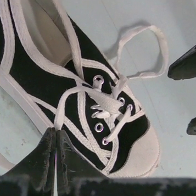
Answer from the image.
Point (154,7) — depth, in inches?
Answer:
Approx. 14.1 inches
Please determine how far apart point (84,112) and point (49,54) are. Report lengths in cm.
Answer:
Approx. 5.5 centimetres
